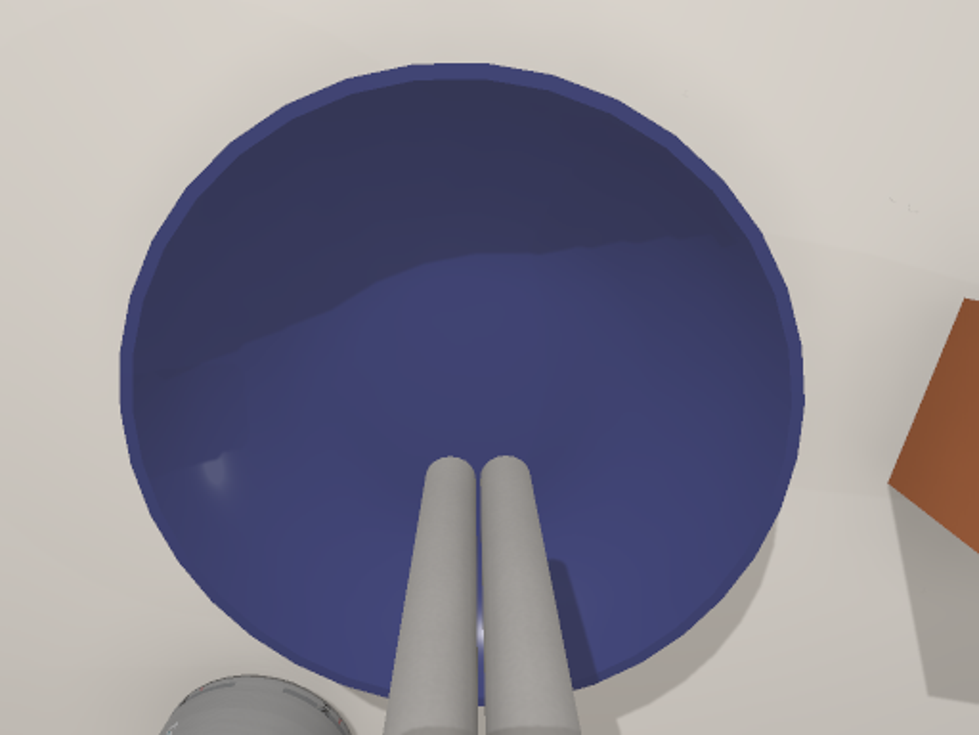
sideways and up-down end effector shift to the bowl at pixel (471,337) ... 0.001 metres to the left, 0.026 metres up.
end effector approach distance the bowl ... 0.044 metres.
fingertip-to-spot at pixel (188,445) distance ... 0.079 metres.
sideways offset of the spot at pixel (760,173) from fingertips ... 0.074 metres to the right.
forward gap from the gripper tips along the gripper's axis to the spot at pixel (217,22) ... 0.049 metres.
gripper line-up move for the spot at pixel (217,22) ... 0.064 metres to the left, 0.106 metres up.
